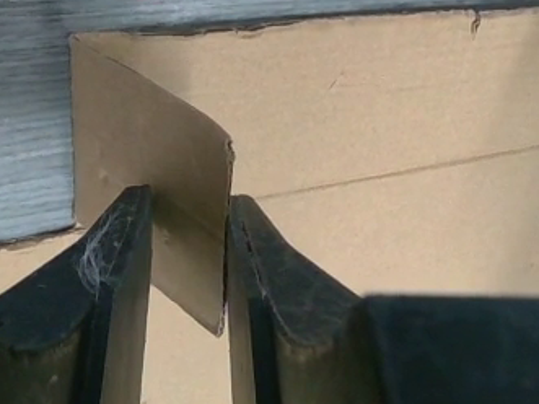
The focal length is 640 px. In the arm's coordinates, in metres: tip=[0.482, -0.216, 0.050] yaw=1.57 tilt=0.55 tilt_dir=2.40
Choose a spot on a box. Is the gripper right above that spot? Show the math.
Box: pixel (520, 152)
Where the gripper would land: (180, 194)
Gap right in the picture ~ 0.154 m
Gap up in the picture ~ -0.038 m, ignoring height (the point only appears above the landing spot because of the viewpoint)
Picture right, in the arm's axes = (cos(yaw), sin(yaw)) = (cos(1.57), sin(1.57)) = (0.001, 1.000)
Picture up, in the arm's axes = (-sin(yaw), cos(yaw)) = (-1.000, 0.001)
Move = gap right * picture right + gap up * picture up = 0.154 * (0.001, 1.000) + (-0.038) * (-1.000, 0.001) = (0.038, 0.154) m
Target = tip + move = (0.482, -0.216) + (0.038, 0.154) = (0.520, -0.062) m
Length of the move = sqrt(0.038**2 + 0.154**2) = 0.159 m
Lined up (within 0.02 m)? 0.159 >= 0.02, so no
